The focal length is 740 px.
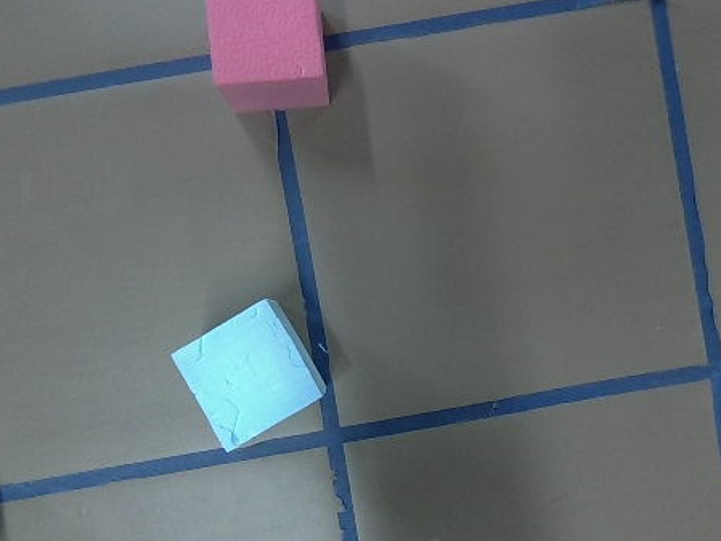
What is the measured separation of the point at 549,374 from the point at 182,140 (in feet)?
0.878

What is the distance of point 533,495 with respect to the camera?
17.77 inches

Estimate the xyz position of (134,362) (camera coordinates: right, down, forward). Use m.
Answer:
(-0.138, 0.056, 0.455)

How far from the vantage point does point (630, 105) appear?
1.518 feet

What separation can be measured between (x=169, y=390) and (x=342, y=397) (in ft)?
0.348

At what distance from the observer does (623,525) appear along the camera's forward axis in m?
0.450

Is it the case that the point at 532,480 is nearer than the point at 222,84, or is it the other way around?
the point at 222,84

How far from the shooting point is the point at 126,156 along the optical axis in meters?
0.461

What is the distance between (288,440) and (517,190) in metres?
0.209

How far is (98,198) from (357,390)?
0.197 meters

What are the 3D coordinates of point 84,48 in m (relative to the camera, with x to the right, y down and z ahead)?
(-0.169, -0.135, 0.464)

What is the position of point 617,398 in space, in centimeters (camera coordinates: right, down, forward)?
(15.8, 7.9, 45.4)

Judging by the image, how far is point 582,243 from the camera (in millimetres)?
459

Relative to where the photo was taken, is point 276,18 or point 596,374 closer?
point 276,18

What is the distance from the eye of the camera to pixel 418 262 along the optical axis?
45.8 cm

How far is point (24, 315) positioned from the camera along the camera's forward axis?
0.456 m

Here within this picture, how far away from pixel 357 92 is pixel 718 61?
8.83 inches

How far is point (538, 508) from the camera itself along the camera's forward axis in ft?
1.479

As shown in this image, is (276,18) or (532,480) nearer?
(276,18)

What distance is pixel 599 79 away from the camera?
46.4 centimetres

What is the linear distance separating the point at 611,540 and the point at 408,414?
14.7 centimetres
